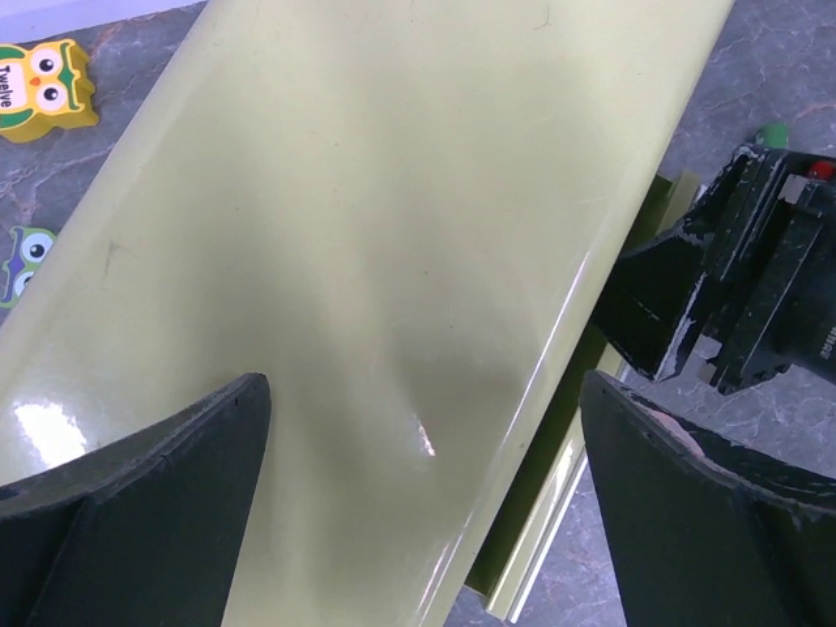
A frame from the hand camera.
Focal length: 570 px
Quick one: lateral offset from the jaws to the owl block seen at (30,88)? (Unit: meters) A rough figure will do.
left: 0.23 meters
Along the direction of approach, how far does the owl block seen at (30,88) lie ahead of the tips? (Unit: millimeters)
approximately 238 millimeters
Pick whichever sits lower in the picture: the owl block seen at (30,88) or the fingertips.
the fingertips
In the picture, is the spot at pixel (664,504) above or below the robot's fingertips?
below
